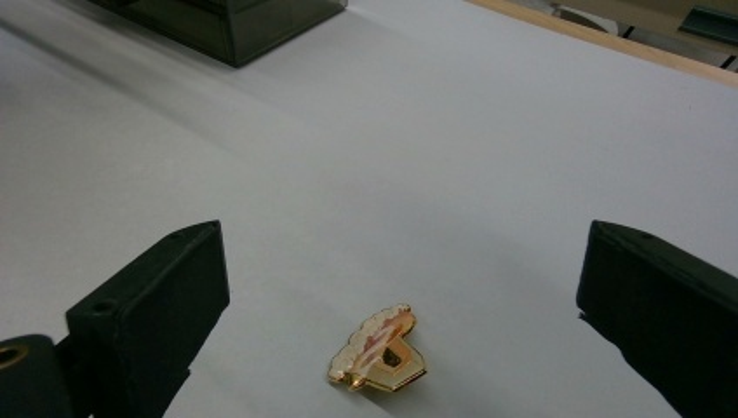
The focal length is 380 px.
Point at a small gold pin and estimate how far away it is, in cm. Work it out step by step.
Position in the image: (378, 361)
Edges: (332, 379), (406, 342)
Size in the image = sqrt((406 - 332)^2 + (379 - 342)^2) = 83 px
Actual size: about 2.8 cm
Distance = focal length * actual size / size in the image = 380 * 2.8 / 83 = 12.8 cm
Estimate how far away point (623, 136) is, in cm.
24.1
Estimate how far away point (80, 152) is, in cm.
19.0
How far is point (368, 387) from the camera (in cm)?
13.0
